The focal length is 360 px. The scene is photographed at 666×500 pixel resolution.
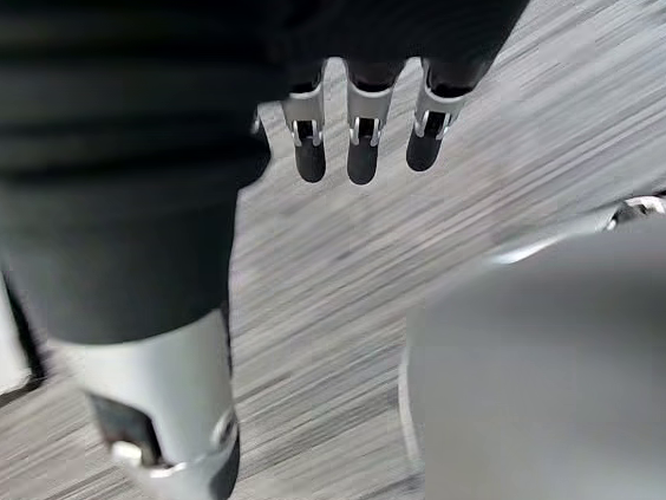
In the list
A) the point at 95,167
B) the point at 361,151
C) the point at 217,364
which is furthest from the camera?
the point at 361,151

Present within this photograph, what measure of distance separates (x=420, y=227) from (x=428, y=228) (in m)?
0.011

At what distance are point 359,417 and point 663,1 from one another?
785 mm

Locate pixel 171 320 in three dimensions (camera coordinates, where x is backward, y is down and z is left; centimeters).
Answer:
(-6.5, 1.3, 2.9)

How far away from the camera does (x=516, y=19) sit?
0.077 metres

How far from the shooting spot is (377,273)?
0.567 metres

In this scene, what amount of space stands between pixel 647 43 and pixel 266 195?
649 mm

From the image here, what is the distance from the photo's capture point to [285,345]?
58.4 centimetres

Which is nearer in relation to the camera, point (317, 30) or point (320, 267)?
point (317, 30)

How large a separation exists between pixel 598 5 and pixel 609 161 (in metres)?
0.271

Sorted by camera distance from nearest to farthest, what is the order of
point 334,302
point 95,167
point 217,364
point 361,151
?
point 95,167 < point 217,364 < point 361,151 < point 334,302

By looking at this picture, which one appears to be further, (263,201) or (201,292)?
(263,201)

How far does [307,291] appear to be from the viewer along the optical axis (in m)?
0.597

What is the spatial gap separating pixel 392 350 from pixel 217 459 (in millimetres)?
474

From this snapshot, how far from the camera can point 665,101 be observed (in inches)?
19.84

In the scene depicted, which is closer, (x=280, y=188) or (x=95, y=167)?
(x=95, y=167)

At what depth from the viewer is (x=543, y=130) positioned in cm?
54.7

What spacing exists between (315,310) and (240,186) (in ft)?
1.744

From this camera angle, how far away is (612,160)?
506mm

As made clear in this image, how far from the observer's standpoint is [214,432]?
7.6 centimetres

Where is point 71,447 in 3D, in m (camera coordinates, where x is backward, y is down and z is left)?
(-0.659, 0.370, 0.489)

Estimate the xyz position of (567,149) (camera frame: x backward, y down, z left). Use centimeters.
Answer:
(-52.9, -14.8, -34.7)

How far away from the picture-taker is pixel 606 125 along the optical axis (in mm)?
521
